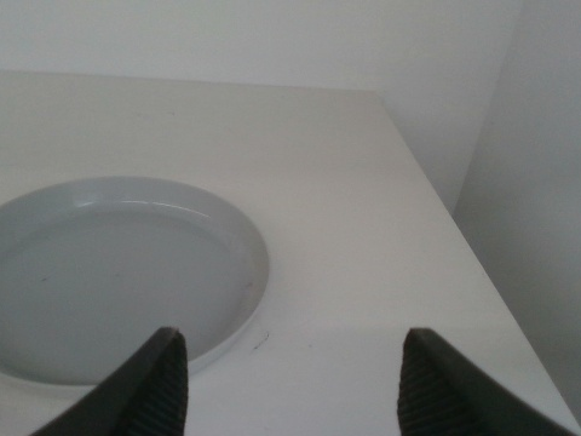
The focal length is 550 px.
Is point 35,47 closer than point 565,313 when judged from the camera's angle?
No

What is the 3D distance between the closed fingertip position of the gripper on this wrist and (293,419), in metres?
0.161

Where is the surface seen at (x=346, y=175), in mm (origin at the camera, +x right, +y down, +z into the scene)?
(48, -37, 470)

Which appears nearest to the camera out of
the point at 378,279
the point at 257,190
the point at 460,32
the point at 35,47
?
the point at 378,279

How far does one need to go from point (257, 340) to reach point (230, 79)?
393mm

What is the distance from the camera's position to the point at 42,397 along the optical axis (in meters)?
0.258

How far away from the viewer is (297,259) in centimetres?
36.6

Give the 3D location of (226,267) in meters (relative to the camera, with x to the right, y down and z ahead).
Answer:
(-0.041, 0.032, 0.351)

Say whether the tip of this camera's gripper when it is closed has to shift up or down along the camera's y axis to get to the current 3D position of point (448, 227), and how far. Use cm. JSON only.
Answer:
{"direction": "up", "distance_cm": 2.5}

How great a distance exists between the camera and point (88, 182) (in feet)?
1.264

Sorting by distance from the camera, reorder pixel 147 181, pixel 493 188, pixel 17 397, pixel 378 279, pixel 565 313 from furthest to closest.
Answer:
pixel 493 188, pixel 565 313, pixel 147 181, pixel 378 279, pixel 17 397

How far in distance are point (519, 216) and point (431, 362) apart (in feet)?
1.829

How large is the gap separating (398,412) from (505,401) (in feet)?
0.123

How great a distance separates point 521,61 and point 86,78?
0.475 meters

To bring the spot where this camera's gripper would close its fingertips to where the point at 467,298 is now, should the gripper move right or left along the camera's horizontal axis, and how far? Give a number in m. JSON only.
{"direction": "right", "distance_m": 0.110}

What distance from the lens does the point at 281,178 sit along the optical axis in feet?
1.488

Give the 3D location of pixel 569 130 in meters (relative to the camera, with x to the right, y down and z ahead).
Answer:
(0.263, -0.083, 0.530)

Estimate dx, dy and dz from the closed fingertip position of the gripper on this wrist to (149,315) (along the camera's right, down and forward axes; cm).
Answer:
(-8.2, 2.4, 19.1)

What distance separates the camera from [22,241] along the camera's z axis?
0.350 metres

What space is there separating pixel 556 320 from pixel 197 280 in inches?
14.82

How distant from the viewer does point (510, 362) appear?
0.312 meters

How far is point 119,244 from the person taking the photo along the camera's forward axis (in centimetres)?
35.9

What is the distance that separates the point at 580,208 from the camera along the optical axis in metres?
0.511

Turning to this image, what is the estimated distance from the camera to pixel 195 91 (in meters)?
0.587

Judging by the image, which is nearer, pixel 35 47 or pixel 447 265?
pixel 447 265

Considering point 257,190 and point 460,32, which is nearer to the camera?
point 257,190

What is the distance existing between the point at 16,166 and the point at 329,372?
0.301 meters
